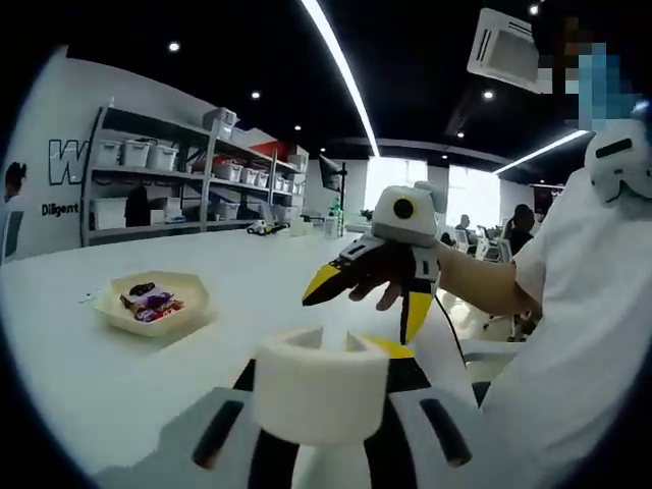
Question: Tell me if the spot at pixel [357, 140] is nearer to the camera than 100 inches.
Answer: no

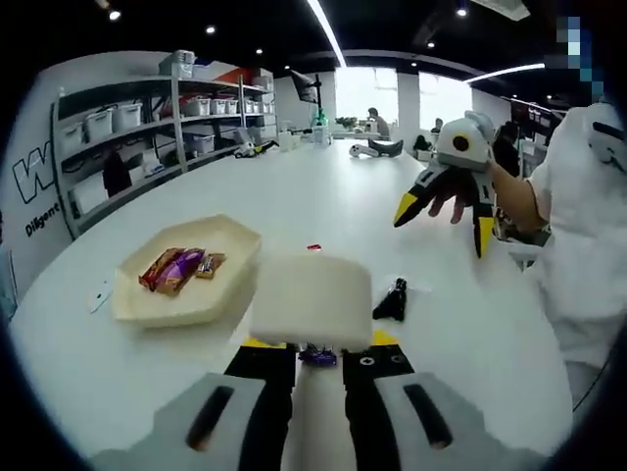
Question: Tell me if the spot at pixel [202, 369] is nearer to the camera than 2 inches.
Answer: no

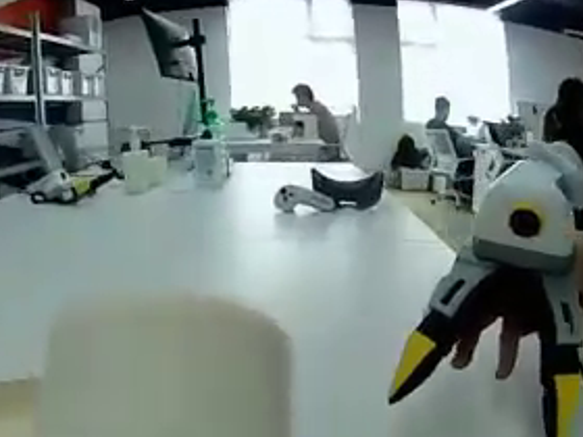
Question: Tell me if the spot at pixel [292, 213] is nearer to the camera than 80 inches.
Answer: yes

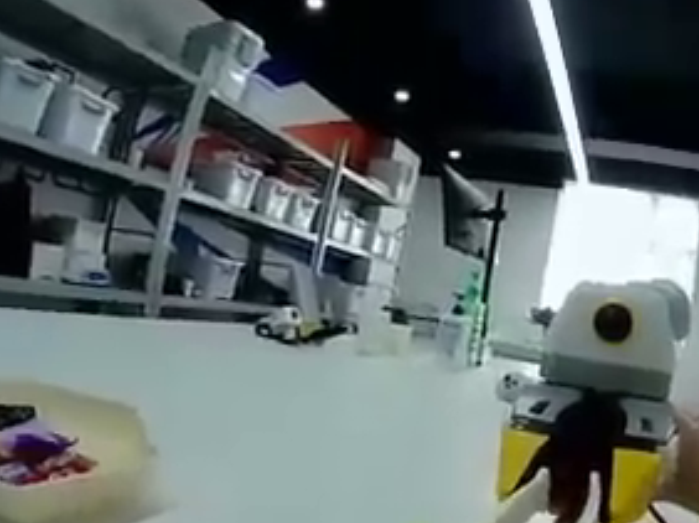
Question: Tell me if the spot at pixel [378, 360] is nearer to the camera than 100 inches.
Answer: yes

